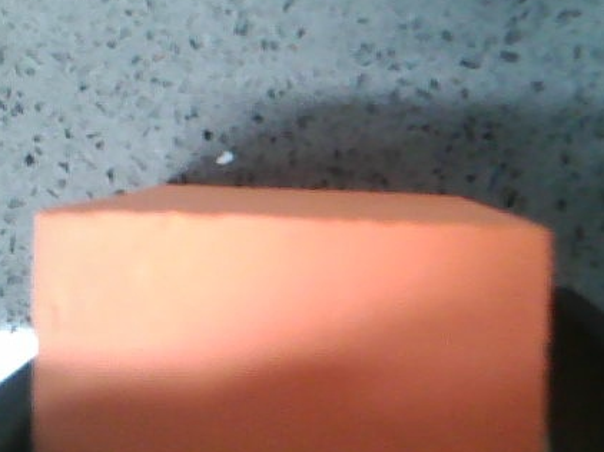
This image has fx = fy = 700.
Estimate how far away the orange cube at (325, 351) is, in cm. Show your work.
Physical size ≈ 5.7 cm
Endpoints: (40, 351), (546, 351)
Size in pixels = 546 - 40 = 506 px
Depth = focal length · physical size / size in pixels = 700 · 5.7 / 506 = 7.9 cm
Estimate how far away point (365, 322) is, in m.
0.080
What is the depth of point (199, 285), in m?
0.080
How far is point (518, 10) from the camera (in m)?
0.145
